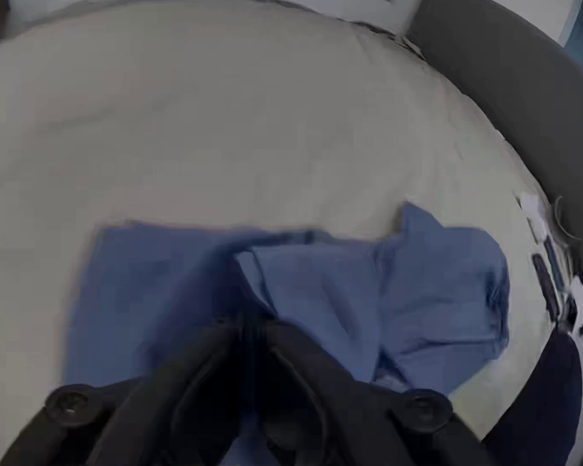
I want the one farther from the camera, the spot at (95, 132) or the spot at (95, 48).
The spot at (95, 48)
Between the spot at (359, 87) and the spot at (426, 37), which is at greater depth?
The spot at (426, 37)
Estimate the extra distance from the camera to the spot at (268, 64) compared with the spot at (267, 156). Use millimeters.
111 millimeters
